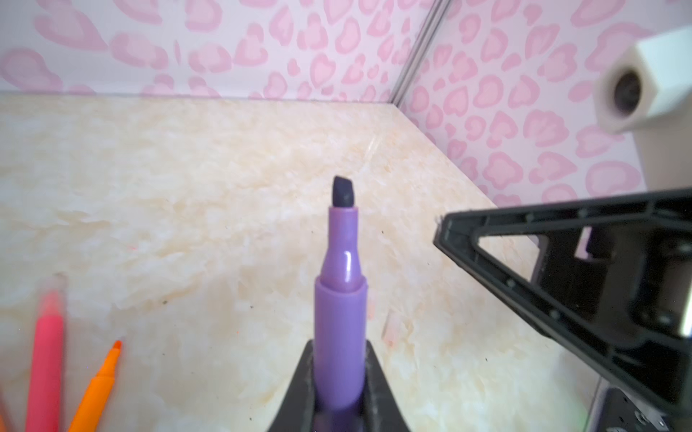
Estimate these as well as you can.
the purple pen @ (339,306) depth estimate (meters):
0.061
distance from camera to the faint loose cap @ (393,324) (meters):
0.311
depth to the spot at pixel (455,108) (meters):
0.672
